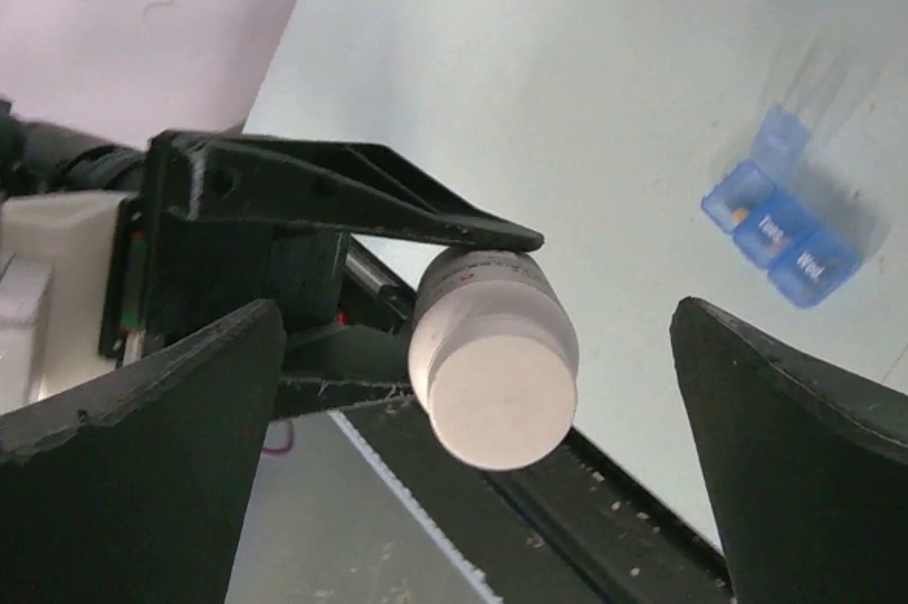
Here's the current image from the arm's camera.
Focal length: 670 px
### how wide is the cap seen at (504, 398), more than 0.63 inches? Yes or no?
Yes.

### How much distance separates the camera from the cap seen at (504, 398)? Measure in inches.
Estimated at 6.7 inches.

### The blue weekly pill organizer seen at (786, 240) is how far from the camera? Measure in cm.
The blue weekly pill organizer seen at (786, 240) sits about 36.0 centimetres away.

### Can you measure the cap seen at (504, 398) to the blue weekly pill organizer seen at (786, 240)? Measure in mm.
It comes to 252 millimetres.

